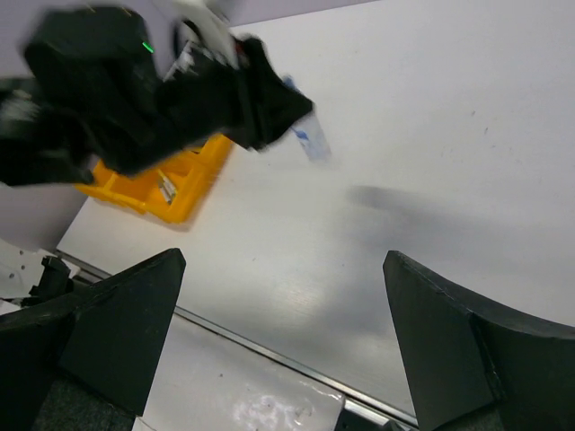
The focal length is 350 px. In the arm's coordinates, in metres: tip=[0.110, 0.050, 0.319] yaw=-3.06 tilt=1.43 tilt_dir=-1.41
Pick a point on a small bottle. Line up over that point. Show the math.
Small bottle: at (308, 130)
Spot straight below the gripper: (417, 359)
Gap right in the image ≈ -0.065 m
Gap up in the image ≈ 0.250 m
Image right, in the arm's axes = (cos(yaw), sin(yaw)) = (cos(-3.06), sin(-3.06)) = (-0.997, -0.082)
Image up, in the arm's axes = (-sin(yaw), cos(yaw)) = (0.082, -0.997)
Move = gap right × image right + gap up × image up = -0.065 × (-0.997, -0.082) + 0.250 × (0.082, -0.997) = (0.085, -0.244) m
Goal = tip + move = (0.110, 0.050) + (0.085, -0.244) = (0.195, -0.194) m
Distance to move = √(0.085² + (-0.244)²) = 0.258 m
Lined up already (within 0.02 m)? 0.258 ≥ 0.02, so no
